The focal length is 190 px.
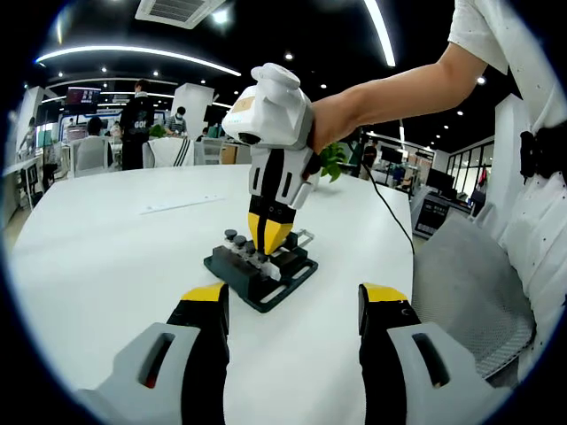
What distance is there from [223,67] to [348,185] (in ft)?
13.172

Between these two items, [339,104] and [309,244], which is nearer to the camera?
[339,104]

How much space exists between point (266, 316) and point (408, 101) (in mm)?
313

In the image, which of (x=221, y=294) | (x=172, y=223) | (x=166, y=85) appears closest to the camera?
(x=221, y=294)

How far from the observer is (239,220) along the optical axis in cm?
45.7

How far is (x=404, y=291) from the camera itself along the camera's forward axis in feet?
0.896

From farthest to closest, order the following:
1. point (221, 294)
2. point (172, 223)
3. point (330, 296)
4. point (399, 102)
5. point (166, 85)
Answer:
point (166, 85)
point (172, 223)
point (330, 296)
point (399, 102)
point (221, 294)

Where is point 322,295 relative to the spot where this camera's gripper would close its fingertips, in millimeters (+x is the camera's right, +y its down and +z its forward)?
(44, 75, 142)

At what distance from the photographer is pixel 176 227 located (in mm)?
359

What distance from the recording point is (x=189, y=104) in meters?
4.258

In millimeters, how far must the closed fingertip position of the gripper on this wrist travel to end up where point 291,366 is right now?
107

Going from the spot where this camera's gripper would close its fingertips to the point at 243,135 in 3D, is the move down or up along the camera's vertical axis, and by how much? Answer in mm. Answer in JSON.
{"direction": "up", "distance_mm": 125}

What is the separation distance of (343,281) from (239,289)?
0.175 m

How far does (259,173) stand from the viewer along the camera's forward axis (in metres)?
0.222

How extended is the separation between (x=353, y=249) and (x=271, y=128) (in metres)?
0.350

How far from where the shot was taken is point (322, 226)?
520 mm

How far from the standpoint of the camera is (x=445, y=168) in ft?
15.413

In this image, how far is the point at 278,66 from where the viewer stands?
131 millimetres

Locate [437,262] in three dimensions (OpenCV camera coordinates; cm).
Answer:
(31.2, 11.9, 29.5)

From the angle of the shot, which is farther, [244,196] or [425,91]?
[244,196]

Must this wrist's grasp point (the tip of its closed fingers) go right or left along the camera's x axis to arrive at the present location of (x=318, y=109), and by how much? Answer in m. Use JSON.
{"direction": "right", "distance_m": 0.027}

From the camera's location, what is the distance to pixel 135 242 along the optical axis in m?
0.265

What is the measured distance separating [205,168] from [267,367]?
3.563ft

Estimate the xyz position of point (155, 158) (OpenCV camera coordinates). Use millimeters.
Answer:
(-775, -280, 850)

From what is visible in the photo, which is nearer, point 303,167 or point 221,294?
point 221,294

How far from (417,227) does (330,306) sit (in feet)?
9.537

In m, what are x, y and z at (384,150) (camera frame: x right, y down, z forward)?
(2.205, -1.299, 3.848)
